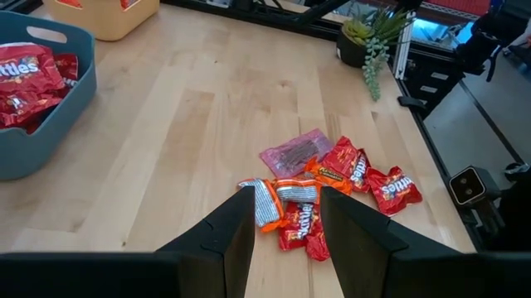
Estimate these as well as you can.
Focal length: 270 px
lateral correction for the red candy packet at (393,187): Right
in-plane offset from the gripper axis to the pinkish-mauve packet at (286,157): 15 mm to the right and 81 mm down
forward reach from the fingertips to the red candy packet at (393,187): 228 mm
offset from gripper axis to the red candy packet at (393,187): 159 mm to the right and 113 mm down
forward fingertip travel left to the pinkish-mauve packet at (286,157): 257 mm
